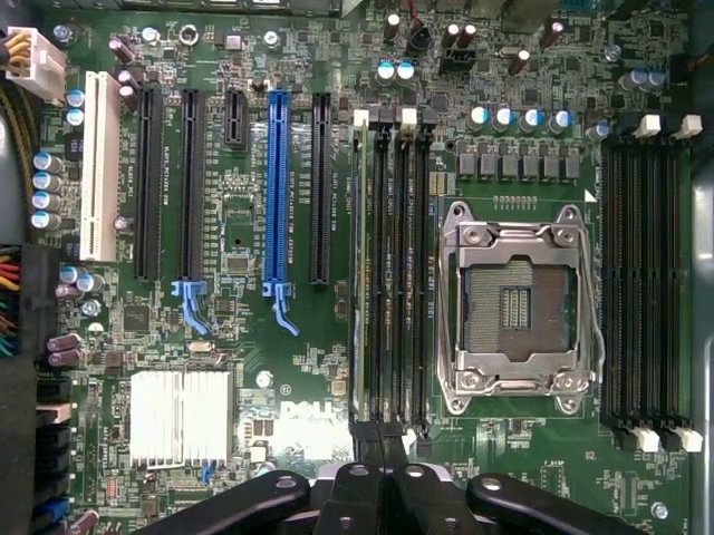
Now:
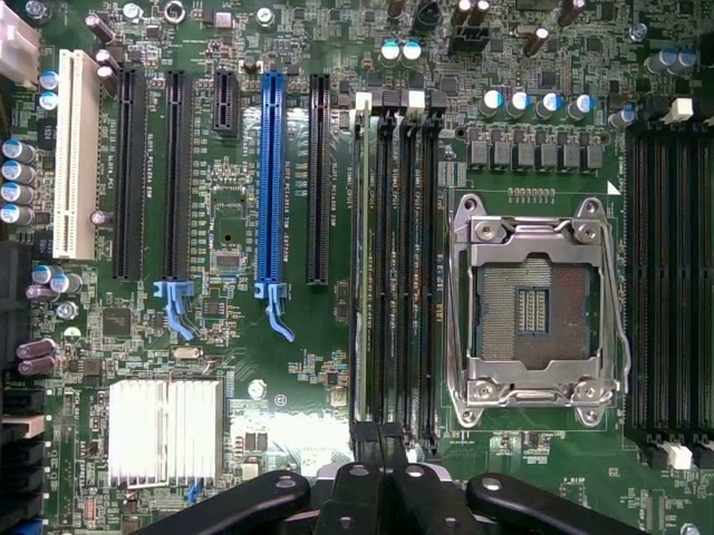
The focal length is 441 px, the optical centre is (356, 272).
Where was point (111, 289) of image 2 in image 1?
[131, 288]
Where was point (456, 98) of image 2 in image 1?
[446, 114]
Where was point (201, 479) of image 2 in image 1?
[213, 461]
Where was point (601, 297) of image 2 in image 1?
[579, 295]
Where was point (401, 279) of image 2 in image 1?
[395, 279]
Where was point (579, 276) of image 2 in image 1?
[558, 277]
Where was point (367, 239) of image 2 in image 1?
[365, 242]
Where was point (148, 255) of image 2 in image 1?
[165, 257]
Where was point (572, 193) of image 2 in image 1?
[553, 200]
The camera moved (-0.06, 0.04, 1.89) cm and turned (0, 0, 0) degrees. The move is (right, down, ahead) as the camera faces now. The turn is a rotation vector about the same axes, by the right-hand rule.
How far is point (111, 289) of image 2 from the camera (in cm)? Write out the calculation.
Same point in image 1: (131, 288)
Lens distortion: small
With the camera's turn undone = (131, 288) rotated by (0, 0, 0) degrees = (131, 288)
Disparity in x = 131 - 111 = 20 px
Pixels from centre = 131 - 356 = -225 px
Depth = (focal length × move right - pixels from centre × move ahead) / disparity = (441 × (-0.06) - (-225) × 1.89) / 20 = (-26.46 - (-425.25)) / 20 = 398.79 / 20 = 19.9 cm
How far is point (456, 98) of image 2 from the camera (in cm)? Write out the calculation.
Same point in image 1: (446, 114)
Lens distortion: small
With the camera's turn undone = (446, 114) rotated by (0, 0, 0) degrees = (446, 114)
Disparity in y = 114 - 98 = 16 px
Pixels from centre = 114 - 272 = -158 px
Depth = (focal length × move down - pixels from centre × move ahead) / disparity = (441 × 0.04 - (-158) × 1.89) / 16 = (17.64 - (-298.62)) / 16 = 316.26 / 16 = 19.8 cm
